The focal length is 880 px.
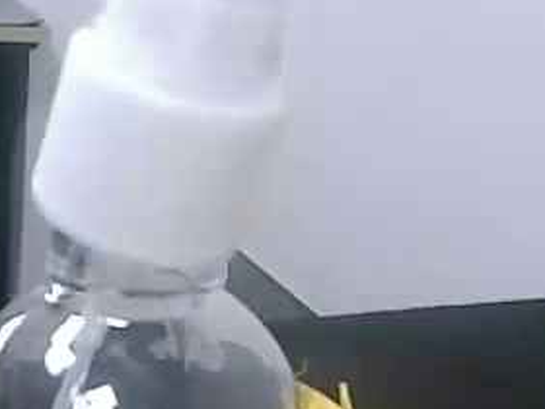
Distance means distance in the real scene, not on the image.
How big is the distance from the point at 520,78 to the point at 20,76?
1093 mm

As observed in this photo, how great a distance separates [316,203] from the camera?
47.31 inches

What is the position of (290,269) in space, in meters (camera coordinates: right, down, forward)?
(0.026, 0.091, 1.259)

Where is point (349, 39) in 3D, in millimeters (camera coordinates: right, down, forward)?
(90, -199, 1126)

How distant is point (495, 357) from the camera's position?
461 mm

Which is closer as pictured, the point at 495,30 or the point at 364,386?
the point at 364,386

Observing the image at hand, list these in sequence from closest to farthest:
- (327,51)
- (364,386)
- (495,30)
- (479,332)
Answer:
(364,386)
(479,332)
(495,30)
(327,51)

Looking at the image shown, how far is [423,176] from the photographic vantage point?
3.375 feet

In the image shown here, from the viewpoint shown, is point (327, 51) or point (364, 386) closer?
point (364, 386)

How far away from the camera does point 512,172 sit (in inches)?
36.28

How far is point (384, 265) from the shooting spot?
109.3cm

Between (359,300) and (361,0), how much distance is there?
36.2cm

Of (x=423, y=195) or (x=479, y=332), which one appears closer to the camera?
(x=479, y=332)

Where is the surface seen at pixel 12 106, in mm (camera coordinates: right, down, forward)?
(-517, -200, 1737)

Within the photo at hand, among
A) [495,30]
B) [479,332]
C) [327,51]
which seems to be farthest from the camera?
[327,51]

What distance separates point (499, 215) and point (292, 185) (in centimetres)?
36.5

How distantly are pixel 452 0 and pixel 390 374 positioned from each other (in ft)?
2.099

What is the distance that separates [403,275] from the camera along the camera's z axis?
1.062 m

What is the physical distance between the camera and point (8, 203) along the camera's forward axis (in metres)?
1.777

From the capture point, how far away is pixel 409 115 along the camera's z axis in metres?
1.042

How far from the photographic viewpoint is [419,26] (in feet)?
3.358

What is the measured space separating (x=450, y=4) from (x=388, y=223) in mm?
253

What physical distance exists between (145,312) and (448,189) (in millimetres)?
924
